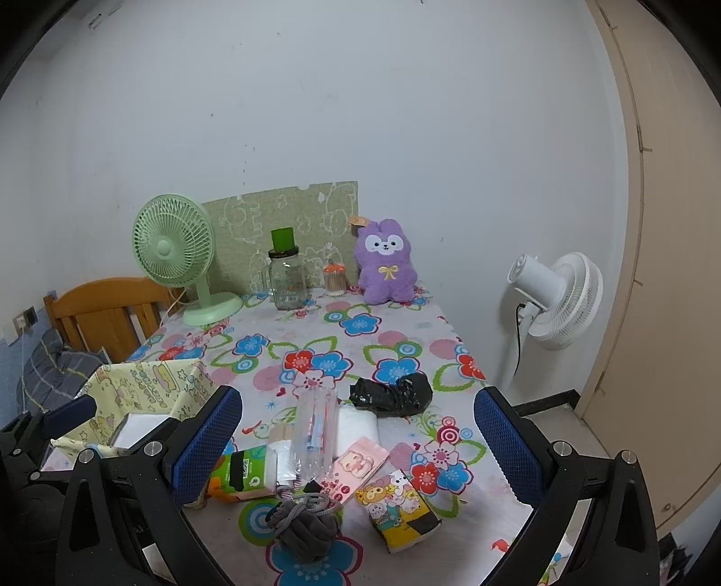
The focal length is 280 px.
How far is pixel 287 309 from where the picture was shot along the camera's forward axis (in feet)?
2.117

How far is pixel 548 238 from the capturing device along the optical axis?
0.733 metres

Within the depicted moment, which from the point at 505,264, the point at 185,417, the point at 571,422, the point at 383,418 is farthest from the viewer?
the point at 571,422

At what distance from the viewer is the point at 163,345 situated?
1.709ft

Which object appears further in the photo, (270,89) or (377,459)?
(270,89)

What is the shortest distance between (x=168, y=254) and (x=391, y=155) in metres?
0.585

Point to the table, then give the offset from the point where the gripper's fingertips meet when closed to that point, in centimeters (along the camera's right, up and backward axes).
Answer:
(405, 328), offset (9.0, -0.2, -40.1)

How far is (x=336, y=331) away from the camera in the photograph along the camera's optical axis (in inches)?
21.08

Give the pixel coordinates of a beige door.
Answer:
(667, 270)

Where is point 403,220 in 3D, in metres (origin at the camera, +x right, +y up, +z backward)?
(0.120, 0.237, -0.709)

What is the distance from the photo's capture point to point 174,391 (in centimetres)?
29.7

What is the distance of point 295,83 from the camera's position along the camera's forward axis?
0.533 metres

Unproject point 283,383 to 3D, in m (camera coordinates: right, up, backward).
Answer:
(-0.112, -0.112, -0.400)

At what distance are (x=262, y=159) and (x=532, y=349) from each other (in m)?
1.124

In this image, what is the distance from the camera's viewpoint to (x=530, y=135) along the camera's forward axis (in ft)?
1.952

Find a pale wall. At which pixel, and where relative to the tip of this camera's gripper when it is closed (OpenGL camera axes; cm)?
(361, 113), offset (0.7, 53.6, -45.3)

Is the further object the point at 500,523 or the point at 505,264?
the point at 505,264

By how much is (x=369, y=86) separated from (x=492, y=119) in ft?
1.160

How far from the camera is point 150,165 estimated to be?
58.0 centimetres

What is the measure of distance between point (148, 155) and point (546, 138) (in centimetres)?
122.3
